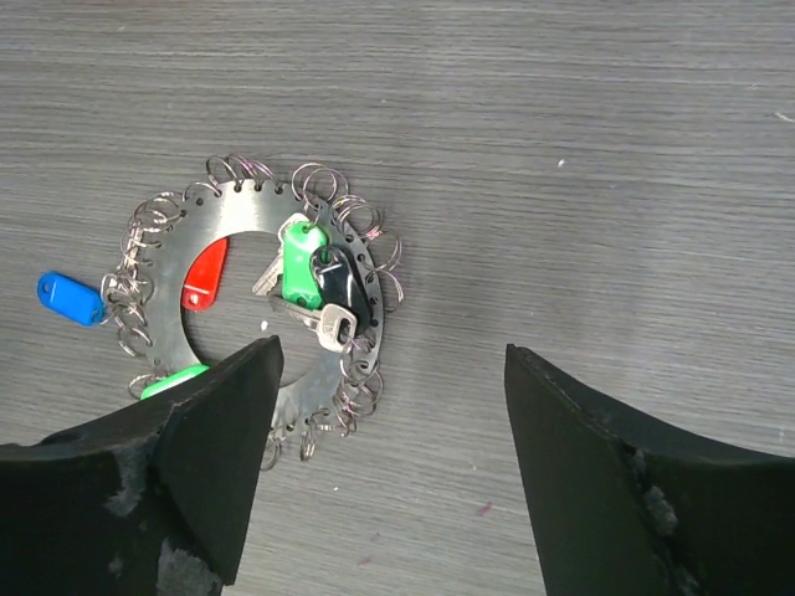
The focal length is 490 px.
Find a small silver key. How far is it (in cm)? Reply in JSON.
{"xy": [332, 322], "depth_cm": 24.8}
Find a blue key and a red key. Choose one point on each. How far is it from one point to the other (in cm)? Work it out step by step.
Blue key: at (62, 294), depth: about 27.9 cm
Red key: at (200, 288), depth: about 26.5 cm
Difference in the image plane: about 8.7 cm
Depth difference = 27.9 - 26.5 = 1.4 cm
Total distance = sqrt(difference in the image plane^2 + depth difference^2) = sqrt(8.7^2 + 1.4^2) = 8.8 cm
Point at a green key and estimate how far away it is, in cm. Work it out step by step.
Pixel: (304, 236)
Edges: (301, 305), (306, 222)
Size in pixels = sqrt((306 - 301)^2 + (305 - 222)^2) = 83 px
Physical size: about 4.4 cm
Distance from the camera = focal length * physical size / size in pixels = 490 * 4.4 / 83 = 26.0 cm
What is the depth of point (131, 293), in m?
0.28
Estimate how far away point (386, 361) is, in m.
0.25
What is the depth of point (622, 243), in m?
0.23
